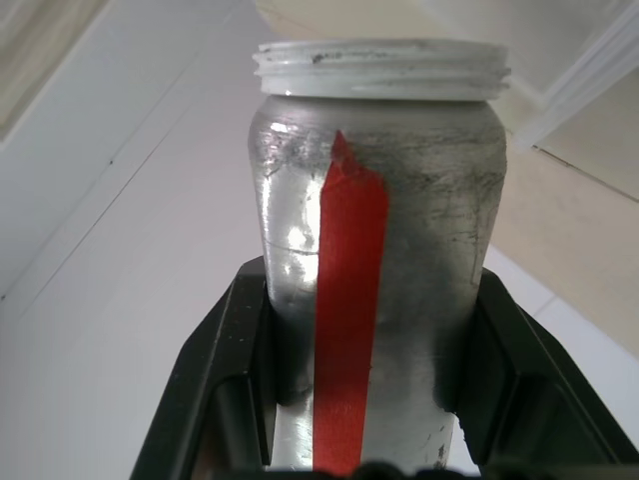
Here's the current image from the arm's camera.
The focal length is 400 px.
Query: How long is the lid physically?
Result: Measured along its longest side, the lid is about 0.039 m.
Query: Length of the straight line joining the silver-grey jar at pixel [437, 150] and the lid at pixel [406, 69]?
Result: As the crow flies, the silver-grey jar at pixel [437, 150] to the lid at pixel [406, 69] is 0.012 m.
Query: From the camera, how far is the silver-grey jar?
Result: The z-distance from the camera to the silver-grey jar is 0.057 m.
